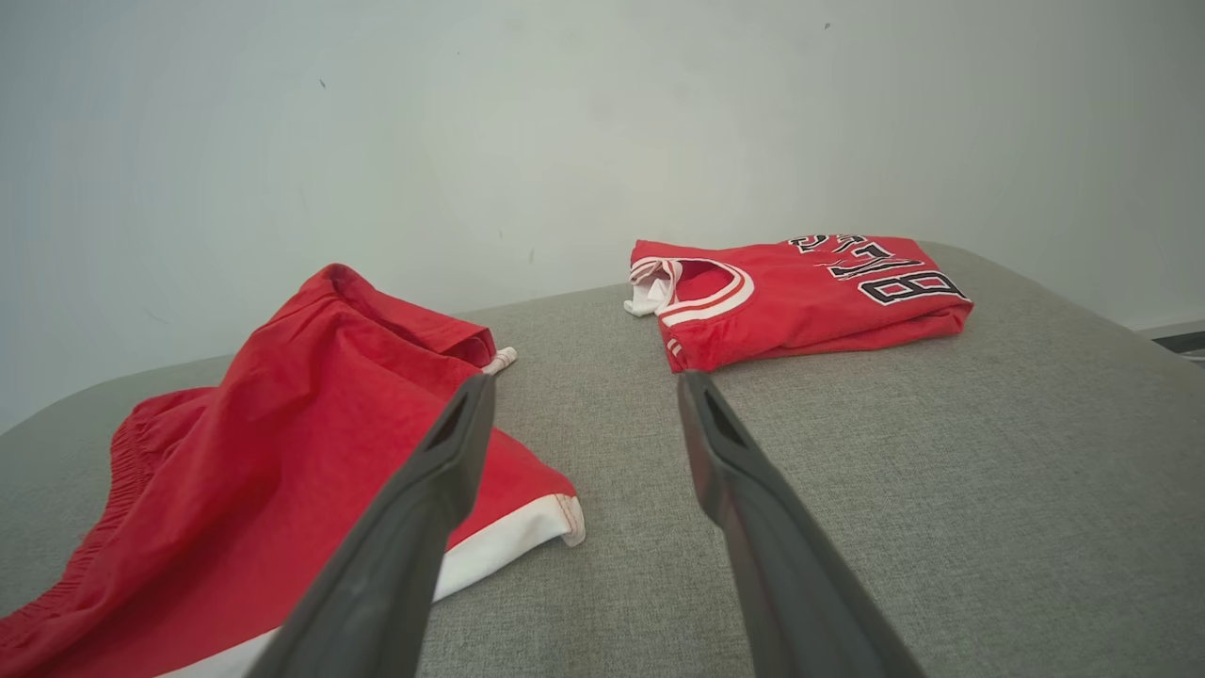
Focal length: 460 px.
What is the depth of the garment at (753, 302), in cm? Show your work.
True span ≈ 22.5 cm
Endpoints: (625, 307), (963, 295)
Apparent span = √((963 − 625)² + (307 − 295)²) = 338 px
Distance = focal length × true span ÷ apparent span = 460 × 22.5 ÷ 338 = 30.6 cm
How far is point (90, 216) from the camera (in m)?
0.56
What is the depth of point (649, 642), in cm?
16.7
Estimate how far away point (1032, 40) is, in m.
0.47
